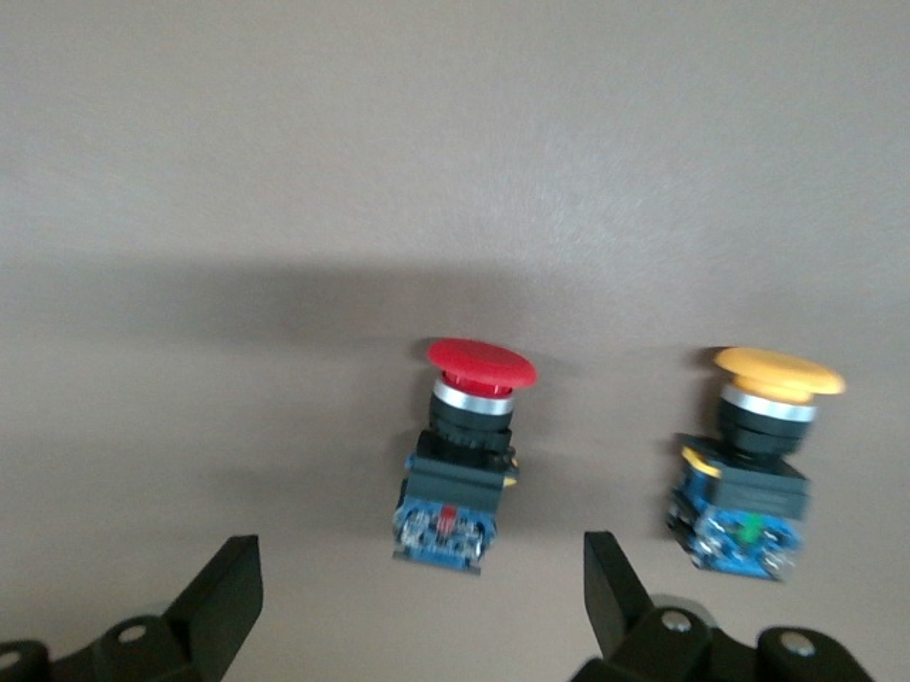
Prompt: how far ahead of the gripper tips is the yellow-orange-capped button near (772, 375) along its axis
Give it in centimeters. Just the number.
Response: 2

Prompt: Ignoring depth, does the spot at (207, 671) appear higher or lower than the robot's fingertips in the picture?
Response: lower

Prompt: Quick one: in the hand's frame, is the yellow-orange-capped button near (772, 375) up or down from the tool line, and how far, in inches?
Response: 2 up

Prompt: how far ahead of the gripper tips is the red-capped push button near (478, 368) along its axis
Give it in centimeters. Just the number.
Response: 2

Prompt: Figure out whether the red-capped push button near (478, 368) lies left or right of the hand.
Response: right

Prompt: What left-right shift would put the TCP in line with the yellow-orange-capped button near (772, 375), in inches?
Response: 5 to the right

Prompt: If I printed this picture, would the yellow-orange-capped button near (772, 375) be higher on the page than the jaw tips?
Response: yes

